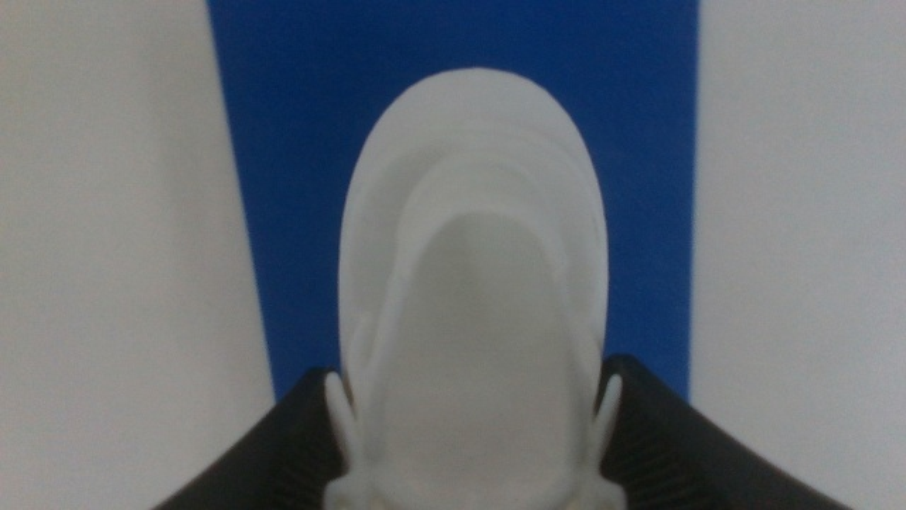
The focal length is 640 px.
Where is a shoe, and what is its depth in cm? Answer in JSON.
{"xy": [470, 431], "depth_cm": 13.9}
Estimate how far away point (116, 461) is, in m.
0.187
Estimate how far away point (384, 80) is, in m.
0.155
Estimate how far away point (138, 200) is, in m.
0.166
